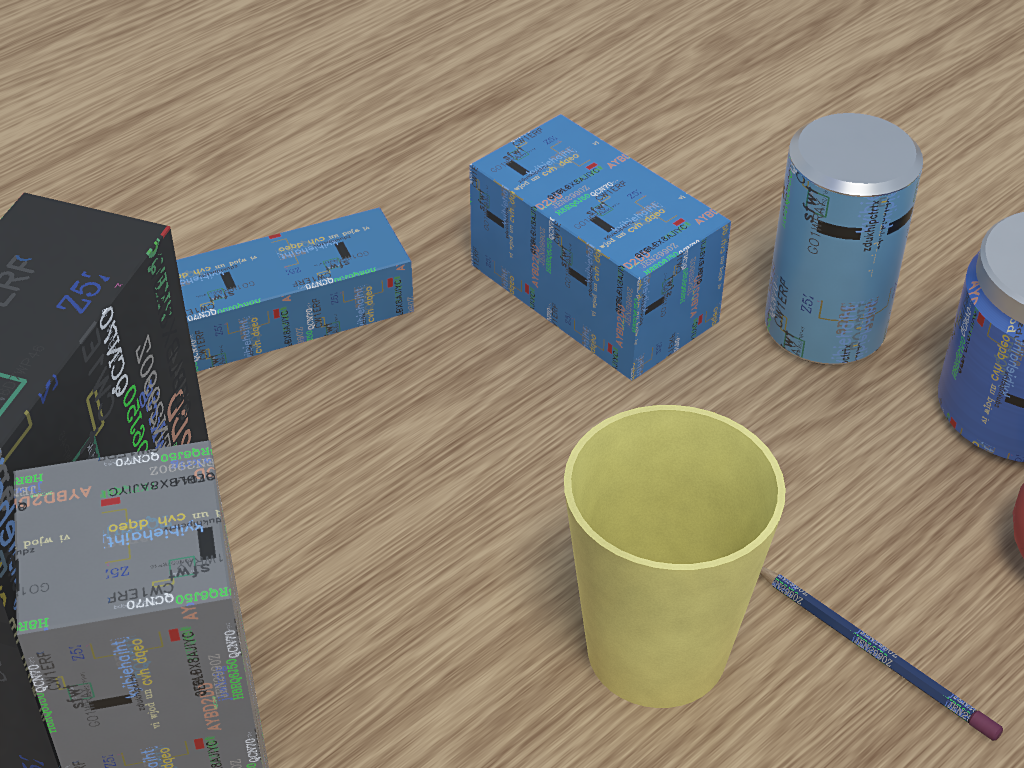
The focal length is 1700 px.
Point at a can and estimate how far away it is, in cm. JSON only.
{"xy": [841, 237], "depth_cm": 84.0}
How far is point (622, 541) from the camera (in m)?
0.764
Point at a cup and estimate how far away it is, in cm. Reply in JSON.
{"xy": [671, 515], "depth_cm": 76.0}
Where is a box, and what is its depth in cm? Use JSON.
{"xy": [598, 244], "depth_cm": 86.4}
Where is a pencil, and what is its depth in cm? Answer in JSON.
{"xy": [885, 655], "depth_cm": 76.3}
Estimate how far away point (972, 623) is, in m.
0.784
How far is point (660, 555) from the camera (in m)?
0.775
